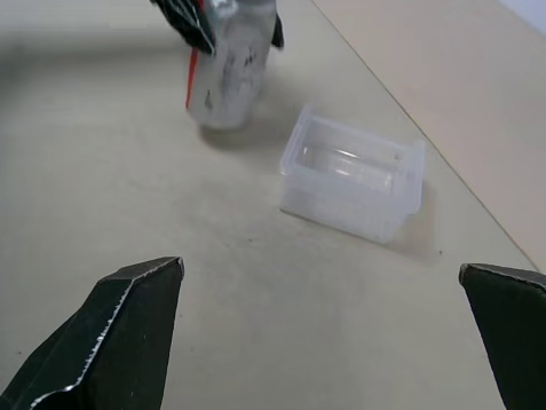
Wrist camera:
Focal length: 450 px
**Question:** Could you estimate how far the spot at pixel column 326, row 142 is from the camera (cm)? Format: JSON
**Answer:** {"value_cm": 37}

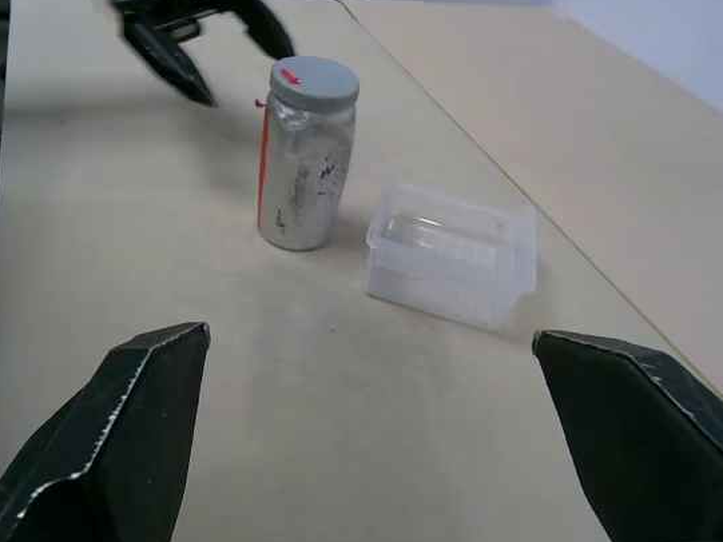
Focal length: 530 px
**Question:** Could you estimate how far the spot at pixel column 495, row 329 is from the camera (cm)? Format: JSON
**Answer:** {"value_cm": 31}

